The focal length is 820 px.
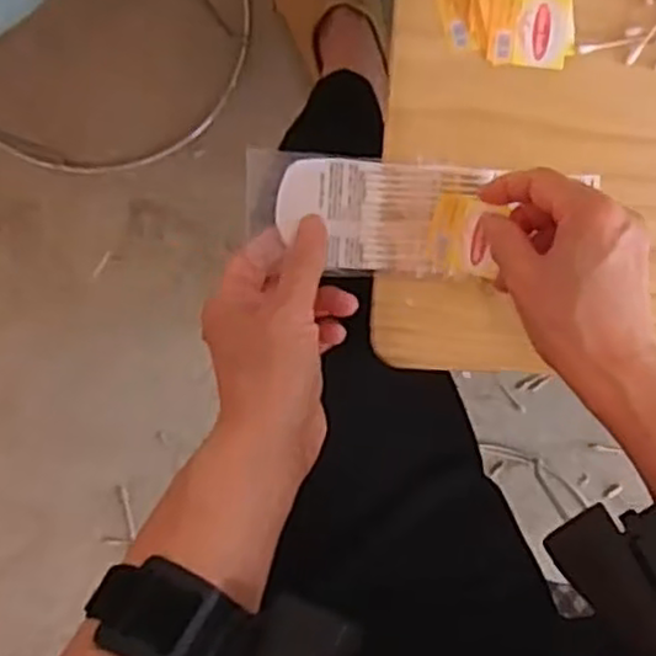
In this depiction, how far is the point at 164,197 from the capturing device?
37.50 inches

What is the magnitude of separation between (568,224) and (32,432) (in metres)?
0.767

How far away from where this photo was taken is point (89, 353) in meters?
0.976

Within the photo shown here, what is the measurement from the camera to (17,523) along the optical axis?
39.14 inches

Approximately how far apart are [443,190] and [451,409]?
16.3cm

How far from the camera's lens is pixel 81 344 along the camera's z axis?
975 mm

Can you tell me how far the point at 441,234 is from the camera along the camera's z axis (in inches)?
17.17

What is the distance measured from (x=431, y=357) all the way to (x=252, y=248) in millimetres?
111

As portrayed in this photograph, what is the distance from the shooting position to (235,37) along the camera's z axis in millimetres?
908

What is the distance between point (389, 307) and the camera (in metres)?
0.447

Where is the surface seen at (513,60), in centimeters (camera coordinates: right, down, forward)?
(10.2, -14.6, 43.1)

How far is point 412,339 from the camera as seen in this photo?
0.446m

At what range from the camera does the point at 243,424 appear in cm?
36.7

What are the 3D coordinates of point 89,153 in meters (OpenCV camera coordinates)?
(-0.244, -0.189, 0.934)

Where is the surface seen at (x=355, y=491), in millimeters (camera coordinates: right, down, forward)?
(19, 92, 475)
